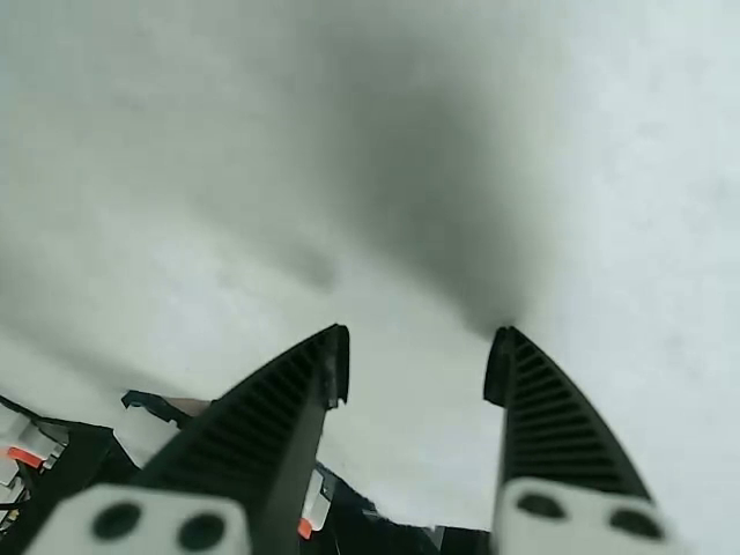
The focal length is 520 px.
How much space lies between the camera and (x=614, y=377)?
0.122 metres

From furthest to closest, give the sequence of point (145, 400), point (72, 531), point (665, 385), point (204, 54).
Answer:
point (145, 400), point (665, 385), point (204, 54), point (72, 531)

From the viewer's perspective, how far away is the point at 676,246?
9.1 cm

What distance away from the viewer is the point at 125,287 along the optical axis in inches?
6.70

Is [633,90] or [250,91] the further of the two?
[250,91]

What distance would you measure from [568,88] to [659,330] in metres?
0.056

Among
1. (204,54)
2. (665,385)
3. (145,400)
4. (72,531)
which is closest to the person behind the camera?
(72,531)

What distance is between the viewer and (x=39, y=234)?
0.536ft

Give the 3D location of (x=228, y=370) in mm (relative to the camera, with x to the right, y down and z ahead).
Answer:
(-50, 37, 193)

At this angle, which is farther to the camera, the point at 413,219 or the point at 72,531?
the point at 413,219

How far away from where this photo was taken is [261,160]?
109mm

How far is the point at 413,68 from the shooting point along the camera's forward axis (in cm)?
8.4

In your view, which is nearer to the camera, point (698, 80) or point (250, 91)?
point (698, 80)

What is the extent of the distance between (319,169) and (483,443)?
10.9cm

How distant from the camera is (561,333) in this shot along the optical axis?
117 mm

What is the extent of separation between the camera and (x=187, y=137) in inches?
4.37

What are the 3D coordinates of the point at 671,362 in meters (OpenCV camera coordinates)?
(0.065, 0.020, 0.112)

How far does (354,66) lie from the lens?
87 mm

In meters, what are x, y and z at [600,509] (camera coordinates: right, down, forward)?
(0.033, 0.033, 0.072)

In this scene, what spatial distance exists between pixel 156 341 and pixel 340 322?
0.287 ft

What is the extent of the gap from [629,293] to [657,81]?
0.043 m

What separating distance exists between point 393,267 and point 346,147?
1.28 inches

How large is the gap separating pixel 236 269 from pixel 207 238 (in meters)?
0.012
